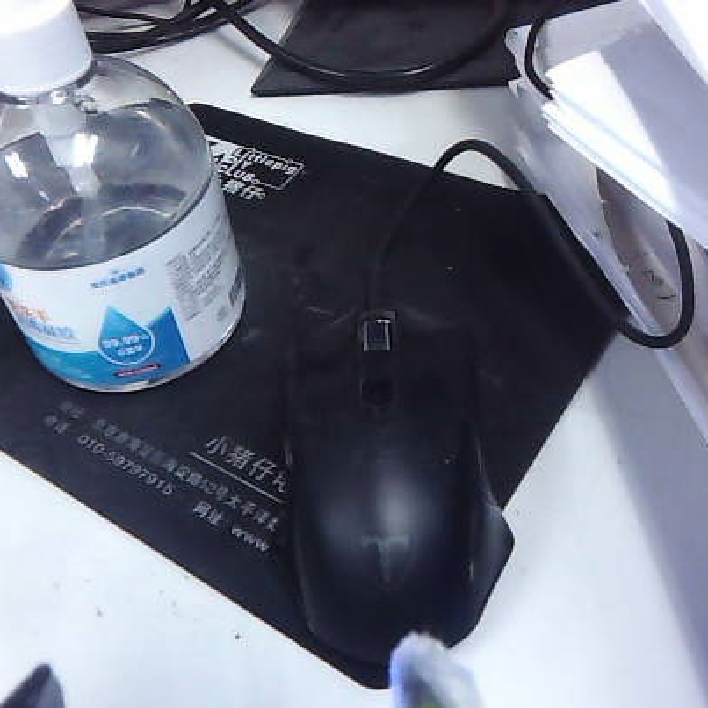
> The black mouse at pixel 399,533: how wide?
about 5.5 cm
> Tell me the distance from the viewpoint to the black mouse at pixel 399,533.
about 20.8 cm
